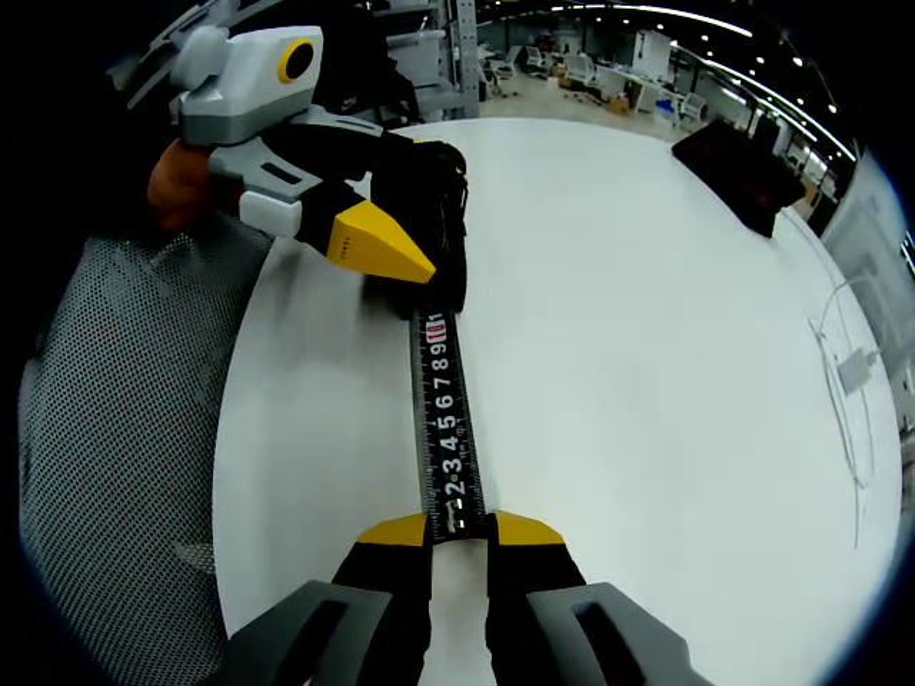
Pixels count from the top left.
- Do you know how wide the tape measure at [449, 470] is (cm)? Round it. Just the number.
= 2
